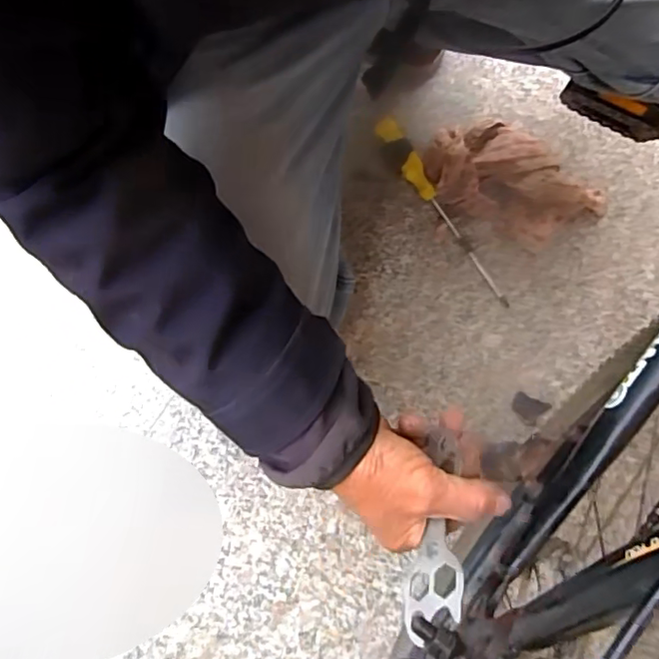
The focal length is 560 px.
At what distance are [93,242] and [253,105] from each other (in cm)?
18.9

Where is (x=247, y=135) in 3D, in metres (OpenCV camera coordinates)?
(-0.063, -0.149, 0.408)

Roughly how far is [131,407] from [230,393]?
31.8cm

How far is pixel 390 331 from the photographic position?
631 millimetres

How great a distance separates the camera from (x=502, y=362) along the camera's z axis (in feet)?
2.107

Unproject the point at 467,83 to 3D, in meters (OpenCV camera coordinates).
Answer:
(0.165, -0.301, 0.670)

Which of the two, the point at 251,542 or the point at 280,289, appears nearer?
the point at 280,289

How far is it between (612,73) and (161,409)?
0.522 metres

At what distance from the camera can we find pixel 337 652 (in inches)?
22.89

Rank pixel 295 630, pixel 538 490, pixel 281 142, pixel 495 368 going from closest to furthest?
1. pixel 538 490
2. pixel 281 142
3. pixel 295 630
4. pixel 495 368

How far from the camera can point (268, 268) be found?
1.139 ft

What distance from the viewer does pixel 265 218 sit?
1.427 feet

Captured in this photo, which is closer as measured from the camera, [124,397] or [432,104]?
[124,397]

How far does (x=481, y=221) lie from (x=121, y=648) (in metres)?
0.589

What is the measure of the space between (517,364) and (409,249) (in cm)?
17.1

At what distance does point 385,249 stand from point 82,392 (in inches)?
14.56

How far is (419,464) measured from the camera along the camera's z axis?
1.137ft

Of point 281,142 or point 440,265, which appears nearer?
point 281,142

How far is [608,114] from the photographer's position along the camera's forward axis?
1.757 feet

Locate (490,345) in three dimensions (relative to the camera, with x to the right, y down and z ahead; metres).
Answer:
(0.173, 0.014, 0.639)

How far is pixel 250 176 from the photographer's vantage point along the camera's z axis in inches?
16.49

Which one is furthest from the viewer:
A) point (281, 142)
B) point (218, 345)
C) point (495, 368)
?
point (495, 368)

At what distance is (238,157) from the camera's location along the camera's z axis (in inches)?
16.14
